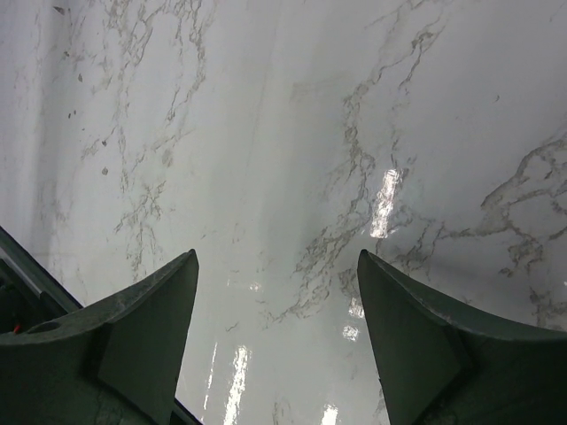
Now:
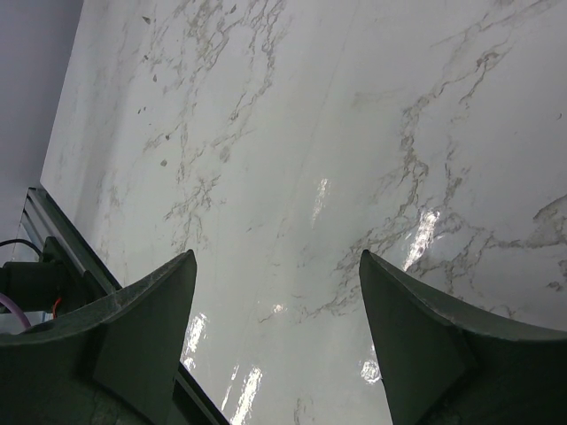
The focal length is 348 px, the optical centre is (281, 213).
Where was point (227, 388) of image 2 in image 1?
[204, 398]
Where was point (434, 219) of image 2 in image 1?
[386, 213]
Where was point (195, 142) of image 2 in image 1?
[134, 146]
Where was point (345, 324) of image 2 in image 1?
[311, 326]
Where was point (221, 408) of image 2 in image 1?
[201, 418]
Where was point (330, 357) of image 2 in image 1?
[300, 359]
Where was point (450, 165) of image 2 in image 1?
[396, 155]
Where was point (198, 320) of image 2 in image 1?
hidden
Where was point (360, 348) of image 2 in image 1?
[328, 349]
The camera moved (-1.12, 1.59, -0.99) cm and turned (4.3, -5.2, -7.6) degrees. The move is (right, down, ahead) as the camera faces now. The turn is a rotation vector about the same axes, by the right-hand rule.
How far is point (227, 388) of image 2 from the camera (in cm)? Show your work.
Same point in image 1: (204, 398)
Lens distortion: small
With the camera's turn undone = (204, 398) rotated by (-4.3, 5.2, 7.6) degrees = (208, 419)
Disparity in y = 419 - 388 = 31 px
Pixels from centre = 419 - 213 = 206 px
Depth = (focal length · move down - pixels from centre · move ahead) / disparity = (348 · 1.59 - 206 · (-0.99)) / 31 = (553.32 - (-203.94)) / 31 = 757.26 / 31 = 24.4 cm
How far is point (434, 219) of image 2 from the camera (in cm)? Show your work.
Same point in image 1: (386, 213)
Lens distortion: small
With the camera's turn undone = (386, 213) rotated by (-4.3, 5.2, 7.6) degrees = (419, 256)
Disparity in y = 256 - 219 = 37 px
Pixels from centre = 256 - 213 = 43 px
Depth = (focal length · move down - pixels from centre · move ahead) / disparity = (348 · 1.59 - 43 · (-0.99)) / 37 = (553.32 - (-42.57)) / 37 = 595.89 / 37 = 16.1 cm
